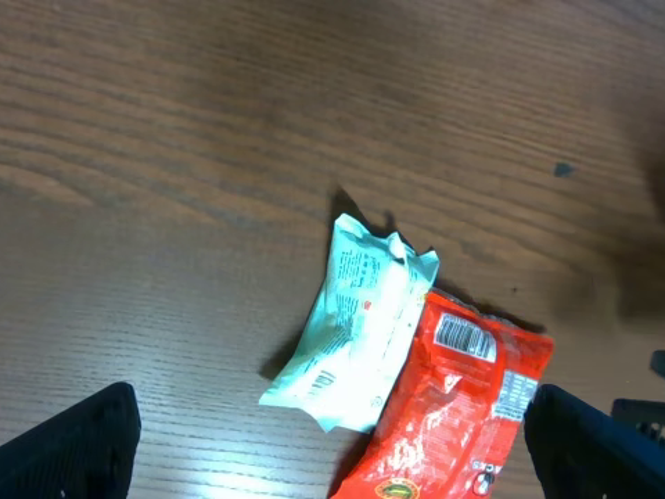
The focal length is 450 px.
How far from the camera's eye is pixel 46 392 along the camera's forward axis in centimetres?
26.5

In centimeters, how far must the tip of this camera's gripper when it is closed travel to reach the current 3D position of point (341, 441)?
23.5

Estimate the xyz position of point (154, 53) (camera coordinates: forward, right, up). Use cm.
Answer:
(26.9, -10.8, 11.8)

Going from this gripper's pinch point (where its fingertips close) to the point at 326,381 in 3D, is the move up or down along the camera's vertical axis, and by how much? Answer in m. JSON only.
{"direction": "down", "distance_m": 0.047}

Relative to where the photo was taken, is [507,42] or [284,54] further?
[507,42]

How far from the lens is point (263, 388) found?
0.29m

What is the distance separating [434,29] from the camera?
0.31 meters

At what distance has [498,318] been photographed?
32.6cm

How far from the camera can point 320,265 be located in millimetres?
299

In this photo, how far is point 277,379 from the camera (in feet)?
0.92

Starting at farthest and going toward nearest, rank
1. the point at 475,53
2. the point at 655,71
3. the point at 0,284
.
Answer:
1. the point at 655,71
2. the point at 475,53
3. the point at 0,284

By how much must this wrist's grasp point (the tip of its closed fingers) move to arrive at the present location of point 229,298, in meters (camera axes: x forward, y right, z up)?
(0.191, -0.064, 0.002)

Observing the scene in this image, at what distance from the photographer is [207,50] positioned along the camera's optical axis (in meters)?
0.28

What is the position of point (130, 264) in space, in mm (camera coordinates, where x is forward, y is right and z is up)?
(272, -123, -9)

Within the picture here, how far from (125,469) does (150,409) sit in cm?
20.9

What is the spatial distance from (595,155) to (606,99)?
0.04 metres

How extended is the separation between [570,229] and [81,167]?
0.34 metres

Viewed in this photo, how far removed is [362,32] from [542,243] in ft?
0.65

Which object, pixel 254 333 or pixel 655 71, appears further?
pixel 655 71

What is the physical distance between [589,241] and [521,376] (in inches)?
4.83

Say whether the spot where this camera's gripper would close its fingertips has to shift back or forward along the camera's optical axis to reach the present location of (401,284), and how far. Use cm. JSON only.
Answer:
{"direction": "forward", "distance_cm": 18.6}

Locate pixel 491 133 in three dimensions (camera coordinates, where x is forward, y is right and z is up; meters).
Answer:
(0.322, 0.113, 0.083)

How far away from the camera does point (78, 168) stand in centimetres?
26.3

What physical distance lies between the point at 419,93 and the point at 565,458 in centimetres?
27.1

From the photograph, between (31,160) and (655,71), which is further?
(655,71)

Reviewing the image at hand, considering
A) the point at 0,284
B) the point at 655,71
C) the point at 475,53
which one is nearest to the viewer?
the point at 0,284

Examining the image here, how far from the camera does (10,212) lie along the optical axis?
0.26 m
